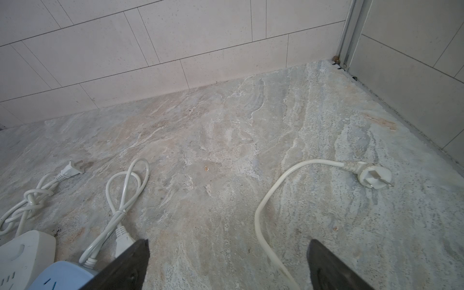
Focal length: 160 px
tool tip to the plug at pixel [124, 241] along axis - 86 mm
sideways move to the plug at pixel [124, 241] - 129 mm left
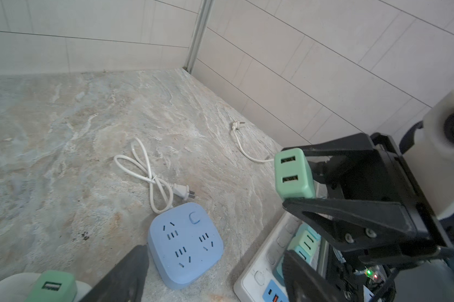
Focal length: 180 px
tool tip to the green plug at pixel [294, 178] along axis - 64 mm
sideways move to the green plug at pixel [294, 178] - 68 mm right
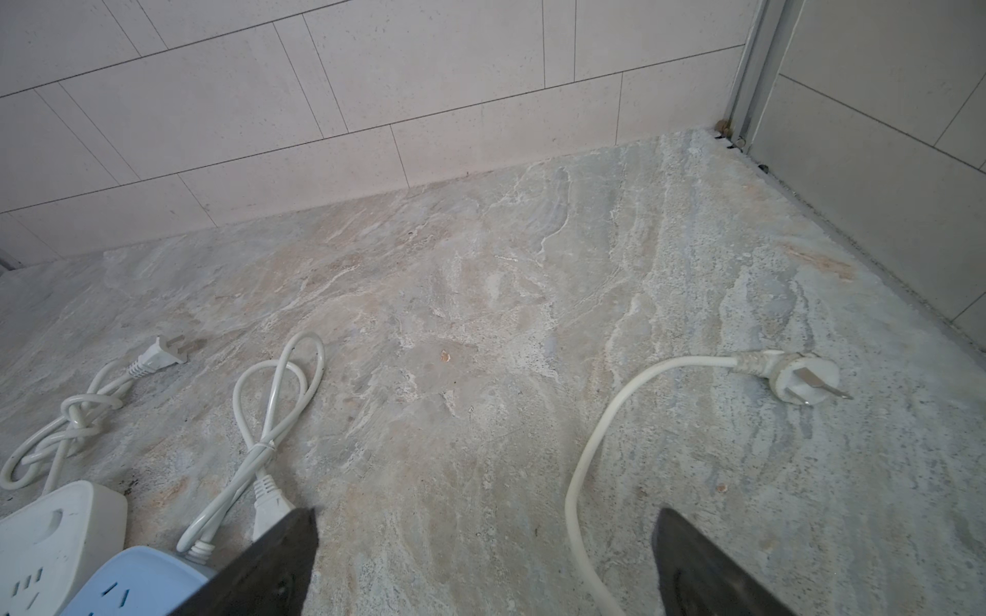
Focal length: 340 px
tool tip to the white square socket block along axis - 101 mm
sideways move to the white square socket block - 264 mm left
